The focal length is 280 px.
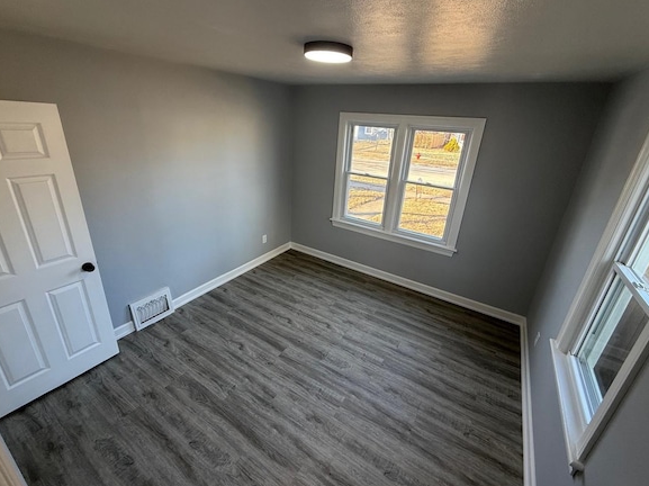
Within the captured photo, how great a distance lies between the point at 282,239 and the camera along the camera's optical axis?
4.40 m

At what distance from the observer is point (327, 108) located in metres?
3.50

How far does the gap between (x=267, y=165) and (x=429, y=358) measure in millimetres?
2870

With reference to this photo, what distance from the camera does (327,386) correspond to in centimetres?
230

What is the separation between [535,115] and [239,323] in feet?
11.1

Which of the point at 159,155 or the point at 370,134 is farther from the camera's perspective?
the point at 370,134

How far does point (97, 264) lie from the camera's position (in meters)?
2.26

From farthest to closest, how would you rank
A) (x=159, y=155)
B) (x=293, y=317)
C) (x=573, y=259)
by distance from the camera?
(x=293, y=317) → (x=159, y=155) → (x=573, y=259)

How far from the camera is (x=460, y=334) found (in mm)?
2924

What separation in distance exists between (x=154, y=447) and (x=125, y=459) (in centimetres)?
15

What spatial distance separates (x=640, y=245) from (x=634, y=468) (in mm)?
1058

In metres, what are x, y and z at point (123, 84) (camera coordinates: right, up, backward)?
(-1.53, 1.21, -2.15)

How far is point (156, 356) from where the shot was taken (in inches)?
98.2

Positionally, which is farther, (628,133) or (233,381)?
(233,381)

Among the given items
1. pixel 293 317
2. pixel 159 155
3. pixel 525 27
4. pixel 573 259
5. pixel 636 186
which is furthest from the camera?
pixel 293 317

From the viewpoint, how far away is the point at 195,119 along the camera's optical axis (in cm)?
269

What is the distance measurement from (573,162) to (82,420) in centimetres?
424

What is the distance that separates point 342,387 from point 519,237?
2.24m

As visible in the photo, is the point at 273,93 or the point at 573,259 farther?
the point at 273,93

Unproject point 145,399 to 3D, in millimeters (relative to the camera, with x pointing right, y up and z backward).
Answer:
(-1288, -1129, -2123)

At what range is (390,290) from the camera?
360cm

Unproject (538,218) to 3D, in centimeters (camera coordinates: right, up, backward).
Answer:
(205, 24, -267)

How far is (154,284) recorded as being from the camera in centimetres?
284
